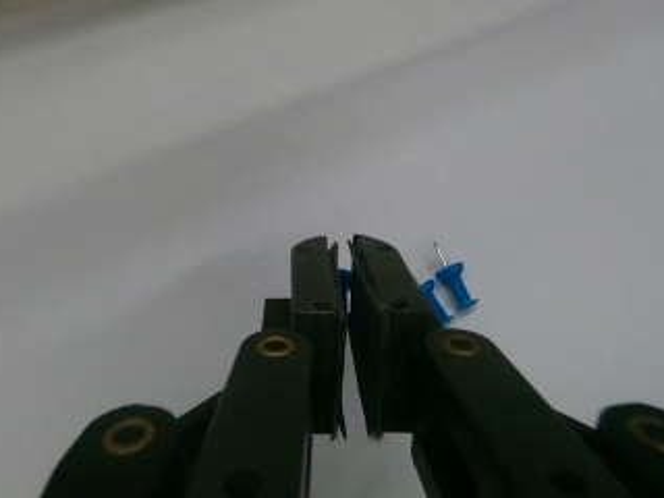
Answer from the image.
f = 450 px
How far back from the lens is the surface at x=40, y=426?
approximately 11 centimetres

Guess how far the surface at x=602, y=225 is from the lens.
approximately 16 centimetres

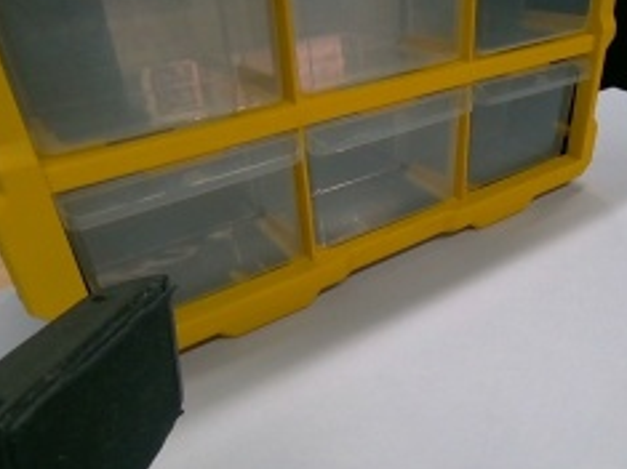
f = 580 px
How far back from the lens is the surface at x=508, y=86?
approximately 37 centimetres

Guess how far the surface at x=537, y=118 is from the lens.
approximately 41 centimetres

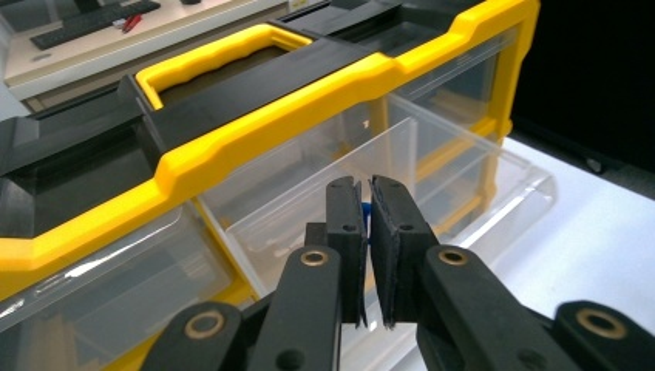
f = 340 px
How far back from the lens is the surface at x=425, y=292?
approximately 8 centimetres

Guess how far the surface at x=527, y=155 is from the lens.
approximately 54 centimetres

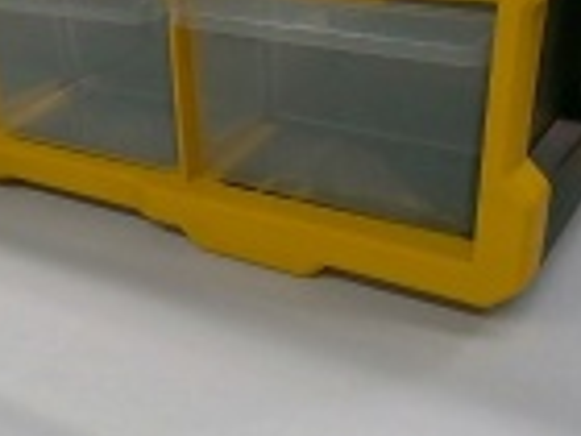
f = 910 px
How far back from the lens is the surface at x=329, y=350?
approximately 31 centimetres

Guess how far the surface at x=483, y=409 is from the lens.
approximately 28 centimetres

